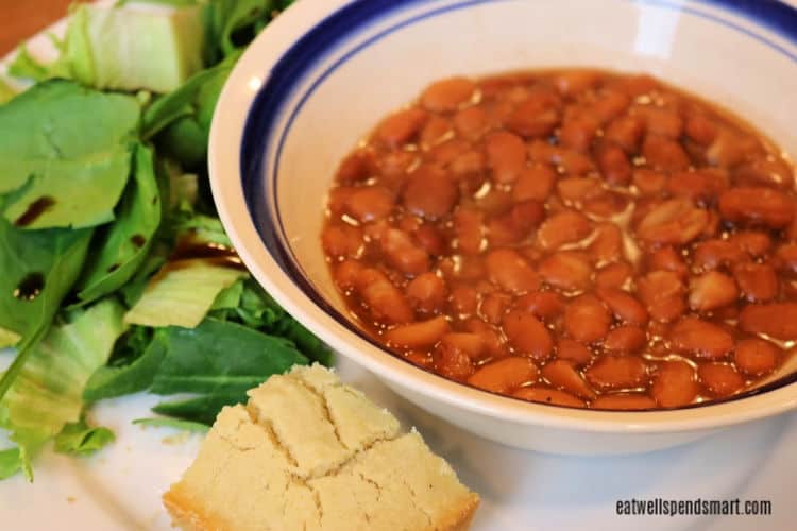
What's the distance to the romaine lettuce piece at pixel (182, 293) from the camera position? A rough figure will do.
Approximately 33cm.
Taking depth into account, what's the distance between the pinto bean at pixel (505, 375) and the romaine lettuce piece at pixel (182, 293)? A rough figure will do.
It's about 9cm.
camera to the pinto bean at pixel (505, 375) longer than camera to the leafy green at pixel (126, 233)?
Nope.
Camera distance of the point at (145, 227)? A rough figure will do.
I'd estimate 34cm.
Quick one: depth of the point at (366, 105)? A rough figure will do.
The depth is 36cm.
What is the depth value of the point at (179, 3)? A rough figure will do.
Looks like 39cm.
what is distance between the leafy green at pixel (126, 233) and the point at (179, 3)
A rough figure will do.
I'd say 8cm.
